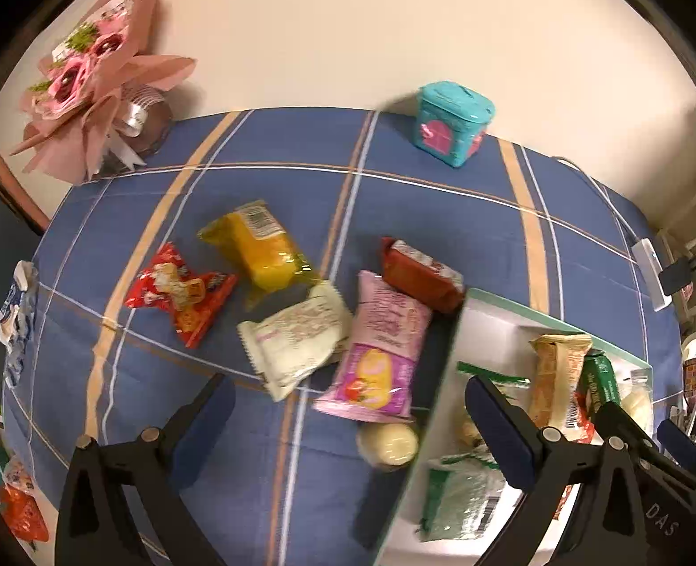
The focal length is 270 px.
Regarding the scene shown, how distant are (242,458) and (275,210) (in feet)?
0.751

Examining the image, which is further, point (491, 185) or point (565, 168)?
point (565, 168)

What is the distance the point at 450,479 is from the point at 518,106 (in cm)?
45.9

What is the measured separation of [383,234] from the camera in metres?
0.249

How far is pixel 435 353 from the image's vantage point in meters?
0.205

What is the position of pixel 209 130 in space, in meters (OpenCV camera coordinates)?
(-0.221, -0.249, 0.348)

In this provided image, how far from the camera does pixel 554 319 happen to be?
18.2 centimetres

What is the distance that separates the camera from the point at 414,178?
28.3 cm

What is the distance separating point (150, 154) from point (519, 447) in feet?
1.791

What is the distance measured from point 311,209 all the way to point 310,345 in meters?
0.138

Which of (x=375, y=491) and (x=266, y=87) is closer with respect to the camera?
(x=375, y=491)

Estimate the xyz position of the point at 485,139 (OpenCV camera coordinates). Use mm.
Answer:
(206, -220, 334)

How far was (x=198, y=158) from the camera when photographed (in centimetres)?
31.4

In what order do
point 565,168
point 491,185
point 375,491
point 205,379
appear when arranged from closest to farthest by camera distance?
point 375,491 → point 205,379 → point 491,185 → point 565,168

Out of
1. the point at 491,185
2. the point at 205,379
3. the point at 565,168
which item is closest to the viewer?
the point at 205,379

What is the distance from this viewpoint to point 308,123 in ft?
1.101

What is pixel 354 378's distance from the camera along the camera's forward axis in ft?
0.540

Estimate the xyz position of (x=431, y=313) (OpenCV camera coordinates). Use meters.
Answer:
(0.064, 0.023, 0.201)

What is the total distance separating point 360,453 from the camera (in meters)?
0.172

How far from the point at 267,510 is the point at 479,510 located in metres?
0.159

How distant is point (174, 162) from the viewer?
1.040ft

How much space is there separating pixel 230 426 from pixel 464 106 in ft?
1.237

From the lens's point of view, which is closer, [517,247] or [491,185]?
[517,247]
